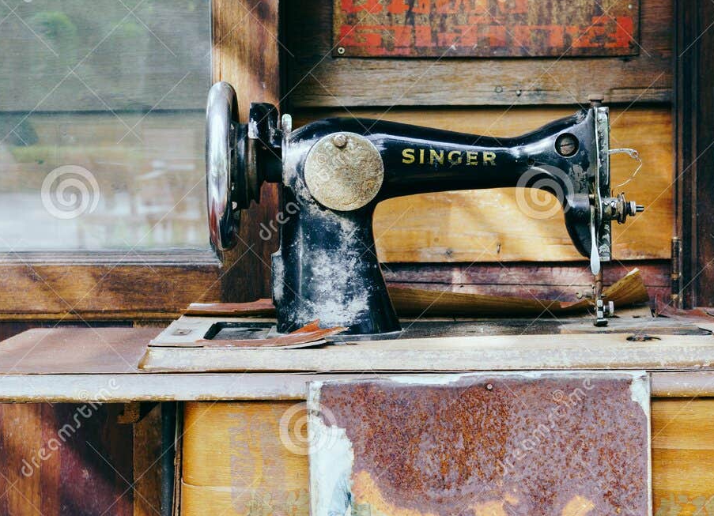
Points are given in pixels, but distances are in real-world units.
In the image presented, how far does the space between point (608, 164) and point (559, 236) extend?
1.92 feet

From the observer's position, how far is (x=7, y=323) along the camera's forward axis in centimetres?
231

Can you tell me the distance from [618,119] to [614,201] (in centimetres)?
63

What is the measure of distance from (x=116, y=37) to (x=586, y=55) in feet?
3.37

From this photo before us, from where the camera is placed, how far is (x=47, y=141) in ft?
7.72

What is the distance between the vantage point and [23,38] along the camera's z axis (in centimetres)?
236

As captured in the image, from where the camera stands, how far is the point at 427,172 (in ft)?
5.67

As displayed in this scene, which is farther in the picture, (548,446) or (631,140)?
(631,140)

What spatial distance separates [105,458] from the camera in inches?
90.2

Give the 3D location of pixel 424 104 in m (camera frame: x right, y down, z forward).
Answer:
(0.15, -0.33, 2.31)

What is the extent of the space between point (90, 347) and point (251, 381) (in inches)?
14.5

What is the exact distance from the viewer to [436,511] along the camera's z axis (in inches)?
58.8

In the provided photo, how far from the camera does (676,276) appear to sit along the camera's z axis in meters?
2.26

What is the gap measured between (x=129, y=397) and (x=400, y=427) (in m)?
0.38

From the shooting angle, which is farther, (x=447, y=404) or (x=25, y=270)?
(x=25, y=270)

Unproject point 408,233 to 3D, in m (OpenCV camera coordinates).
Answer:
(0.11, -0.05, 2.30)

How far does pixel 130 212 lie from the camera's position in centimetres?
234

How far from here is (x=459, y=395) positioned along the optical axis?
1497 mm

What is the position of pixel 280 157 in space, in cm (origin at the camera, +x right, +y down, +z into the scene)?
(-12, -16, 174)

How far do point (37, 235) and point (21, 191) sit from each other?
10 centimetres

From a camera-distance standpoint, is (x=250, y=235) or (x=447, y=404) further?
(x=250, y=235)
